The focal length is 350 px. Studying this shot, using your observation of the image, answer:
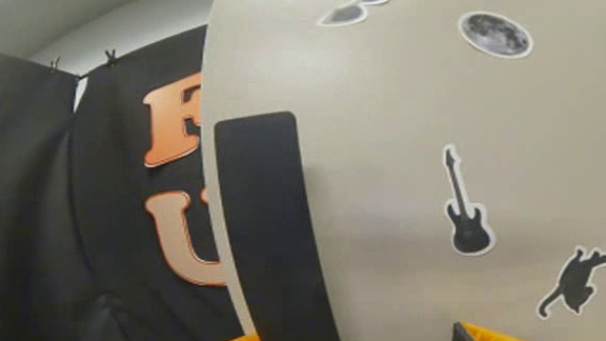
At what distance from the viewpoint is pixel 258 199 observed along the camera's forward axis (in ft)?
0.376

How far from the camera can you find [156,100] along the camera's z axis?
0.885 m

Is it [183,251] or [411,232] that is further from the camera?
[183,251]

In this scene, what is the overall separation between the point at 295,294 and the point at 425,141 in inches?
3.61

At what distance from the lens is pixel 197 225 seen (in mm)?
799

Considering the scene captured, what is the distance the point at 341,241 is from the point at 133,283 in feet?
2.975

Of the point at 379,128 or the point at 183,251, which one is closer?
the point at 379,128

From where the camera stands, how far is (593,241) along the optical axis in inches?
4.67

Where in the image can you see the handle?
(282, 251)

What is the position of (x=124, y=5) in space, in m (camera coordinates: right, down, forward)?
(-1.010, -1.011, 1.419)

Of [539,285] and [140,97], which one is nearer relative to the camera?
[539,285]

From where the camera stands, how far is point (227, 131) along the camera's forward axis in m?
0.119

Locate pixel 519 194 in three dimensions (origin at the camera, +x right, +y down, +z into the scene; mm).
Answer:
(98, 11, 130)

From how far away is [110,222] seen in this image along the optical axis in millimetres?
859

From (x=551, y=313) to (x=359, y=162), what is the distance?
0.426ft

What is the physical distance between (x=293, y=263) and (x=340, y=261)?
0.113 ft

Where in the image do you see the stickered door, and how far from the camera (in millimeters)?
[471, 161], 136 millimeters

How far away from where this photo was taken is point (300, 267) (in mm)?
110

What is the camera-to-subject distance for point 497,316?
123 mm
